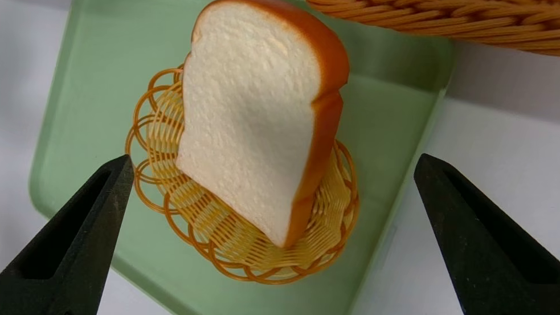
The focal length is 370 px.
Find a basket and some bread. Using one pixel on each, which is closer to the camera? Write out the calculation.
Basket: pixel (227, 238), depth ≈ 25.4 cm
Bread: pixel (267, 64), depth ≈ 18.8 cm
Comparison: 18.8 < 25.4
Answer: bread
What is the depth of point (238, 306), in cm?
29.1
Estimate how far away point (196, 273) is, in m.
0.312
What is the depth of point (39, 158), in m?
0.429
